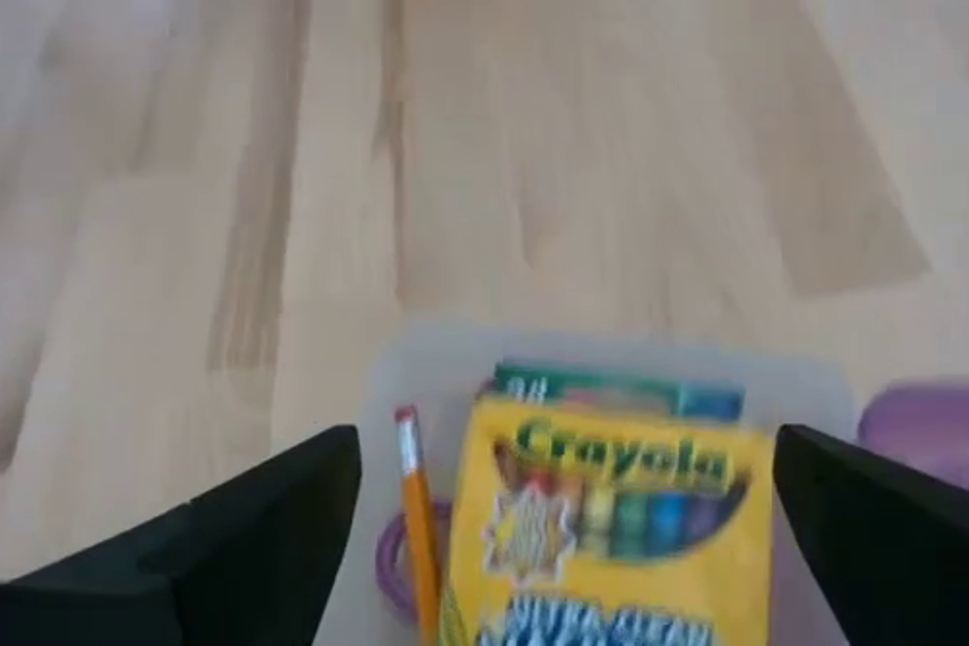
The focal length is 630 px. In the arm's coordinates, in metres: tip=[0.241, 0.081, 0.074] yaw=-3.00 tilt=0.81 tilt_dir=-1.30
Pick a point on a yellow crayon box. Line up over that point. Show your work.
Yellow crayon box: pixel (612, 552)
Going straight down, the gripper lands at: (576, 499)
Offset right in the image: about 0.008 m
Offset up in the image: about -0.012 m
Image right, in the arm's axes = (cos(yaw), sin(yaw)) = (cos(-3.00), sin(-3.00)) = (-0.990, -0.141)
Image up, in the arm's axes = (-sin(yaw), cos(yaw)) = (0.141, -0.990)
Move = offset right * image right + offset up * image up = 0.008 * (-0.990, -0.141) + (-0.012) * (0.141, -0.990) = (-0.010, 0.011) m
Goal = tip + move = (0.241, 0.081) + (-0.010, 0.011) = (0.231, 0.092) m
Distance to move = sqrt((-0.010)^2 + 0.011^2) = 0.015 m
Lined up to begin with (within 0.02 m)? 0.015 < 0.02, so yes
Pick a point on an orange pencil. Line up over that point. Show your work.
Orange pencil: pixel (416, 523)
Going straight down, the gripper lands at: (576, 499)
Offset right in the image: about -0.044 m
Offset up in the image: about -0.002 m
Image right, in the arm's axes = (cos(yaw), sin(yaw)) = (cos(-3.00), sin(-3.00)) = (-0.990, -0.141)
Image up, in the arm's axes = (-sin(yaw), cos(yaw)) = (0.141, -0.990)
Move = offset right * image right + offset up * image up = -0.044 * (-0.990, -0.141) + (-0.002) * (0.141, -0.990) = (0.043, 0.008) m
Goal = tip + move = (0.241, 0.081) + (0.043, 0.008) = (0.284, 0.089) m
Distance to move = sqrt(0.043^2 + 0.008^2) = 0.044 m
Lined up to begin with (within 0.02 m)? 0.044 >= 0.02, so no
